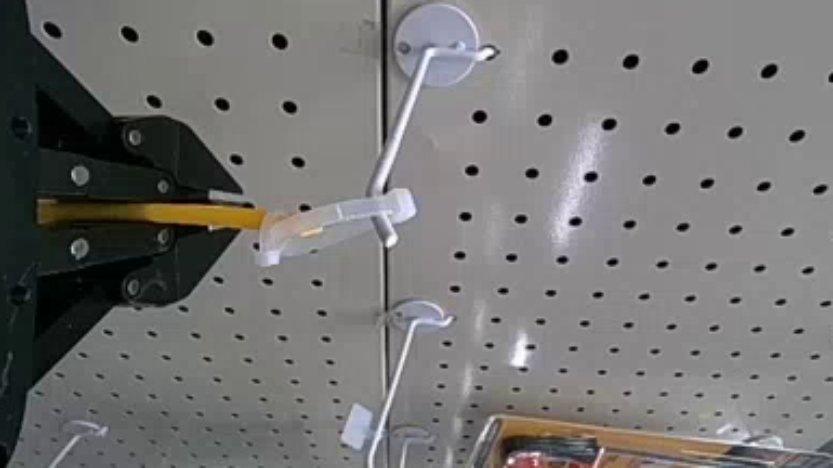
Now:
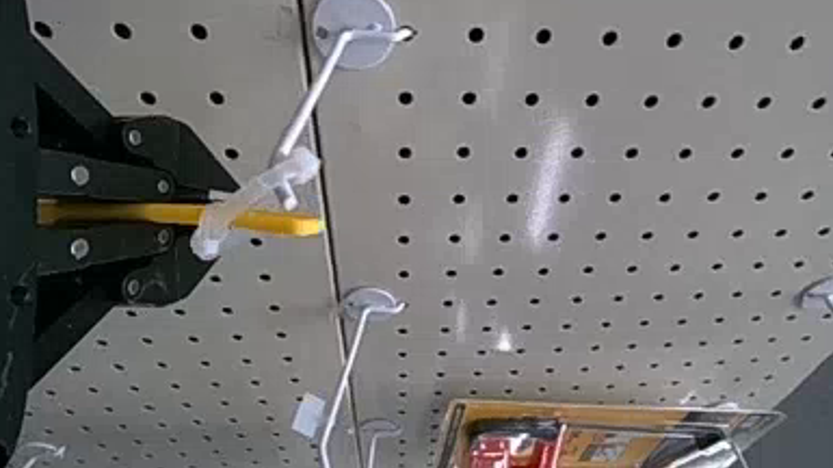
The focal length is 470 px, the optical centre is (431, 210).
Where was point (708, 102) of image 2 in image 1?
[796, 137]
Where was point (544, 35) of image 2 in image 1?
[631, 61]
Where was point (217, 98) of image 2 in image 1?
[290, 107]
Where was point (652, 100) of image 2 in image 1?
[736, 131]
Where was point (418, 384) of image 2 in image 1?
[455, 395]
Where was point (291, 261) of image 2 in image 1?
[344, 269]
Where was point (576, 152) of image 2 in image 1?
[649, 180]
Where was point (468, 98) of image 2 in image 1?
[544, 120]
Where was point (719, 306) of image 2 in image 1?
[777, 342]
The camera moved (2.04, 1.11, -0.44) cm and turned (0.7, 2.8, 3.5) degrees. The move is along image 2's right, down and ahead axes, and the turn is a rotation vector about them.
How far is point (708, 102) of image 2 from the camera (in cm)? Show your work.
Match in image 1: (796, 137)
Lens distortion: small
Without the rotation = (796, 137) rotated by (-0.7, -2.8, -3.5) degrees = (755, 125)
Parallax in x = 755 - 708 = 47 px
Pixels from centre = 755 - 431 = 324 px
Depth = (focal length * move right - pixels from centre * move ahead) / parallax = (470 * 2.04 - 324 * (-0.44)) / 47 = (958.8 - (-142.56)) / 47 = 1101.36 / 47 = 23.4 cm
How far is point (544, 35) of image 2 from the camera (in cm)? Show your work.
Match in image 1: (631, 61)
Lens distortion: small
Without the rotation = (631, 61) rotated by (-0.7, -2.8, -3.5) degrees = (595, 59)
Parallax in x = 595 - 544 = 51 px
Pixels from centre = 595 - 431 = 164 px
Depth = (focal length * move right - pixels from centre * move ahead) / parallax = (470 * 2.04 - 164 * (-0.44)) / 51 = (958.8 - (-72.16)) / 51 = 1030.96 / 51 = 20.2 cm
